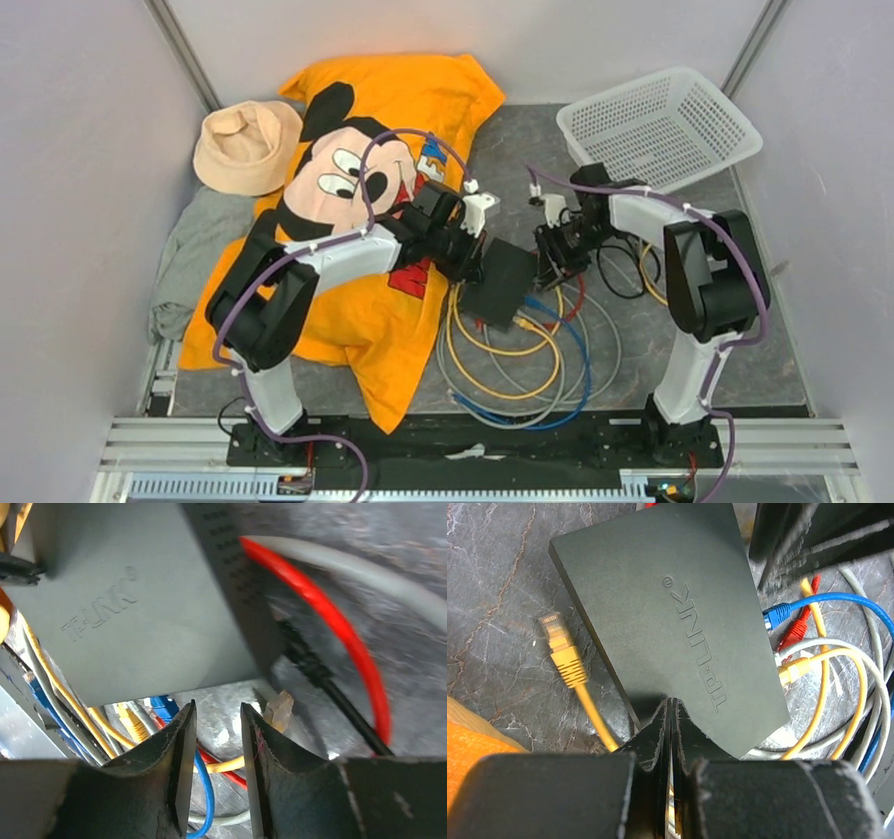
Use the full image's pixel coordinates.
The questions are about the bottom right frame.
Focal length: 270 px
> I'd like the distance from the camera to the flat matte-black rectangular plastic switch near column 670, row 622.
5.8in
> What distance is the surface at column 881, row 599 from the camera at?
10.7in
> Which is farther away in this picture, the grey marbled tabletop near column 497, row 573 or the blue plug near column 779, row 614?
the blue plug
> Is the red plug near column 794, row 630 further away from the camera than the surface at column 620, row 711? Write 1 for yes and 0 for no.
1
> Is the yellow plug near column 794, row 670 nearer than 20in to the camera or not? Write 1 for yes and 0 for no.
1
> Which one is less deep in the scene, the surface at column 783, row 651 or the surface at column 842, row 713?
the surface at column 783, row 651
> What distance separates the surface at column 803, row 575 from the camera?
6.6in
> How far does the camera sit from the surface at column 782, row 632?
9.0in
